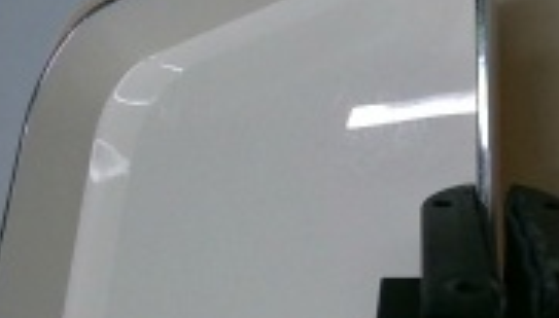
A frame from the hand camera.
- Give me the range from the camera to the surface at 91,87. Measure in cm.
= 27.0
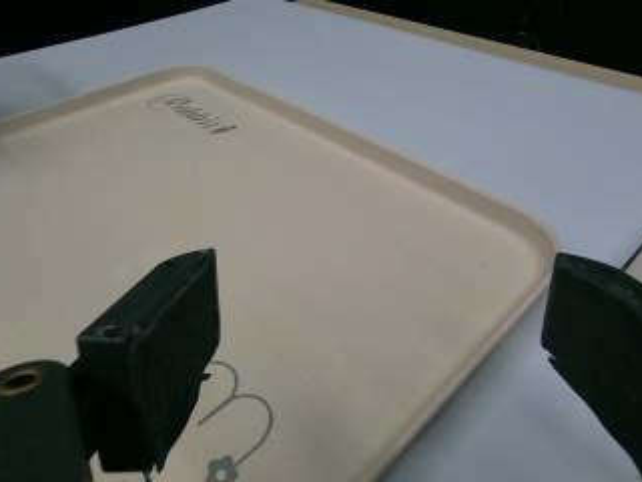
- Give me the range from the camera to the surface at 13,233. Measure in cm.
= 26.4
